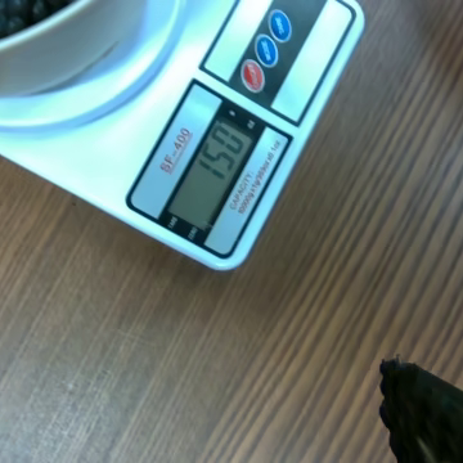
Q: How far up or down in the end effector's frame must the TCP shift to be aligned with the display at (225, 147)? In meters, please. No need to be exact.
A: It's 0.02 meters up.
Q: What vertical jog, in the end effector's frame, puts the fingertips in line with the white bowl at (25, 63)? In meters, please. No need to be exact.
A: The gripper should go 0.06 meters up.
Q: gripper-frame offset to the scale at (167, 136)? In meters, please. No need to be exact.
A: Move the gripper 0.01 meters left, 0.03 meters up and 0.12 meters forward.
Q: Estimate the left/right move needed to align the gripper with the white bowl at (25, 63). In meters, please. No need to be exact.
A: My estimate is 0.05 meters left.
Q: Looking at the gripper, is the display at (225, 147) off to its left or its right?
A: Right, that's it.
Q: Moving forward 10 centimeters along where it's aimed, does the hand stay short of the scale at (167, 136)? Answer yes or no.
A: yes
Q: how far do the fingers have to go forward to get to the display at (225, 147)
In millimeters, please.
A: Around 126 millimeters forward.
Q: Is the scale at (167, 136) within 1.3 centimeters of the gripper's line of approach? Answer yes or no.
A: no
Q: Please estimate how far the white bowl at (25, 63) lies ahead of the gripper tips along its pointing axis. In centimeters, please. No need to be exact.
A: 6 centimeters ahead.
